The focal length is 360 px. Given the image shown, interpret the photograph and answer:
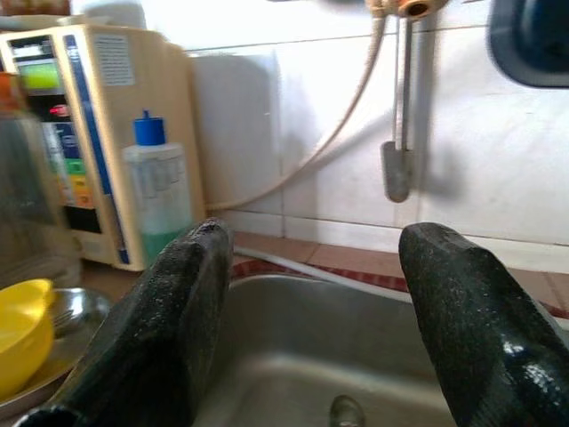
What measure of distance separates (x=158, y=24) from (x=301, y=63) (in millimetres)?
226

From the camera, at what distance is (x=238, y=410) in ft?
1.450

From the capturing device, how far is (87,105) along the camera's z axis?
0.363 meters

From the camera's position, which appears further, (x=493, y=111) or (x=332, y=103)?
(x=332, y=103)

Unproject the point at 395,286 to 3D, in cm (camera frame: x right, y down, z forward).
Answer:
(13.0, 9.4, 41.9)

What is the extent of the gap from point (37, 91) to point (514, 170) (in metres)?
0.542

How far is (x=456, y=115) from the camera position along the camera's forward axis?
411 millimetres

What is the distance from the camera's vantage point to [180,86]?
46.4 centimetres

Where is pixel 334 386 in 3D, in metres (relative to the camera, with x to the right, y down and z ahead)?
(0.065, 0.235, 0.464)

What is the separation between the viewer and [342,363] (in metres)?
0.468

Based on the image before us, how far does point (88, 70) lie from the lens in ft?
1.142

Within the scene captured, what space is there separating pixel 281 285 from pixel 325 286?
0.060m

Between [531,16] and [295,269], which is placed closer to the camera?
[531,16]

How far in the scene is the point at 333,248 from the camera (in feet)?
1.677

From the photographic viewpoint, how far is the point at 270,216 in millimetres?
544

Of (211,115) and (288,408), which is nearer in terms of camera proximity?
(288,408)

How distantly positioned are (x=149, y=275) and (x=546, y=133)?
0.457 m

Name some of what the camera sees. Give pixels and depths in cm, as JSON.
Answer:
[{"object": "tap pipe", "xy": [397, 160], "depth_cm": 38.6}]
